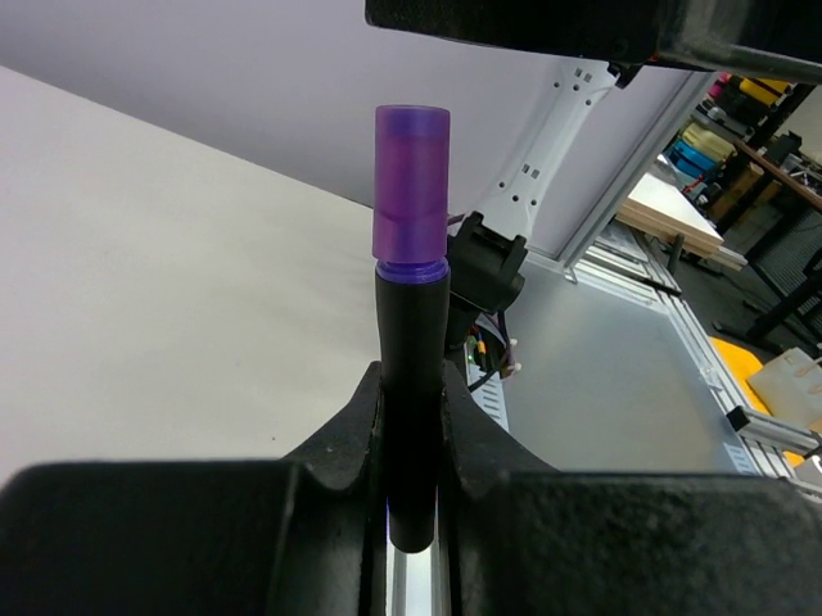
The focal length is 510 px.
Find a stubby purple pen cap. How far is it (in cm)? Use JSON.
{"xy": [412, 134], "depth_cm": 9.5}
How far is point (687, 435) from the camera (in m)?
0.64
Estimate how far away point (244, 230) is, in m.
0.58
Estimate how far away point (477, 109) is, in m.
0.72
